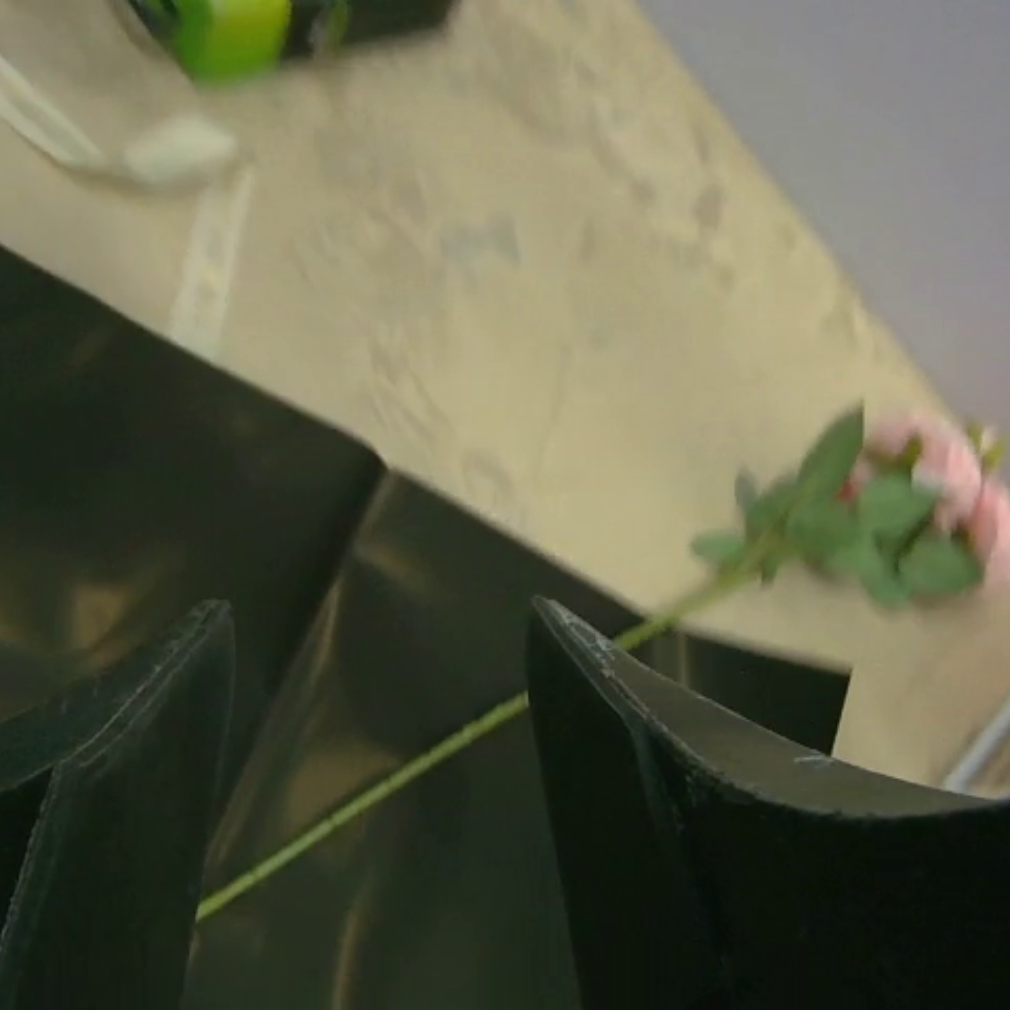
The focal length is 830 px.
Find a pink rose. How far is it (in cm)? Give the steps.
Location: (947, 468)
Edges: (894, 417), (973, 504)
Size in pixels = sqrt((973 - 894)^2 + (504 - 417)^2) = 118 px
Physical size ≈ 6.7 cm
Depth = focal length * physical size / size in pixels = 830 * 6.7 / 118 = 47.1 cm
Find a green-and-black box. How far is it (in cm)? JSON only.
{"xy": [224, 41], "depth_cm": 42.8}
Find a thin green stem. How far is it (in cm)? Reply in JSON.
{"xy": [745, 569], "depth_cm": 47.1}
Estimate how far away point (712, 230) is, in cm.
56.2
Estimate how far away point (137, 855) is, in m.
0.092
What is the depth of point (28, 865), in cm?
6.4
